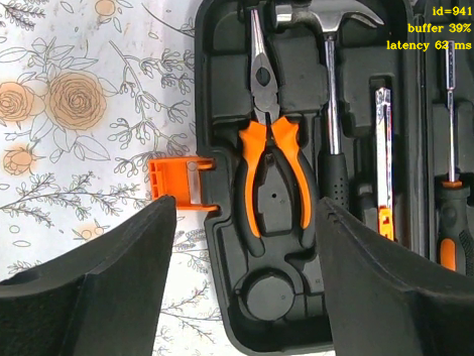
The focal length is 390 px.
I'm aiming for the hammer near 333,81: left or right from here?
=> Right.
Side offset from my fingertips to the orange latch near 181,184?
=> 46 mm to the left.
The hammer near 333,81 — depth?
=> Around 259 mm.
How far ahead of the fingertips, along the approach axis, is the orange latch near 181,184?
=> Around 77 mm.
